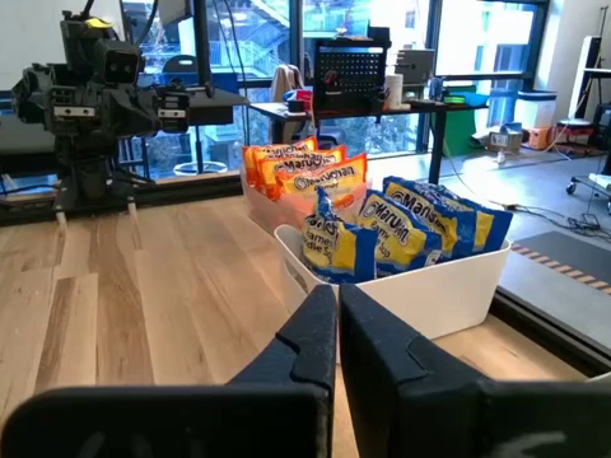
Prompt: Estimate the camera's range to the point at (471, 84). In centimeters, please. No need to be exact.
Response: Close to 462 centimeters.

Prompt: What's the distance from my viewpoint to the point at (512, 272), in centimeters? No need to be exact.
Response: I'd estimate 220 centimeters.

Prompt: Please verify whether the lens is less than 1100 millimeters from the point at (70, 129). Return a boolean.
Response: True

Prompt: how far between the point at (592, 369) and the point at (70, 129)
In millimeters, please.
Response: Somewhere around 599 millimeters.

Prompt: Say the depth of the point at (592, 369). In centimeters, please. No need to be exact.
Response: About 33 centimeters from the camera.

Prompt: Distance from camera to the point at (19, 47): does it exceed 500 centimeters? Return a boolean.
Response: False

